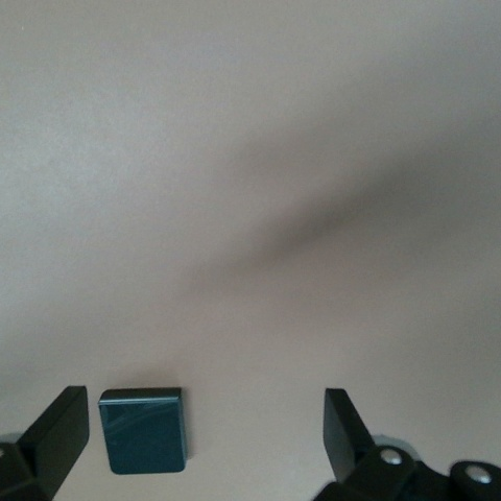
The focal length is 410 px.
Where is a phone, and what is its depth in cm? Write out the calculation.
Pixel: (143, 430)
Edges: (104, 434), (184, 427)
Span in pixels = √((184 − 104)² + (434 − 427)²) = 80 px
Physical span ≈ 7.2 cm
Distance = focal length × physical span / span in pixels = 410 × 7.2 / 80 = 36.9 cm
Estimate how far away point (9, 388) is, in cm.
36.5
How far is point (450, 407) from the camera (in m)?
0.37
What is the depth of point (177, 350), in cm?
35.4
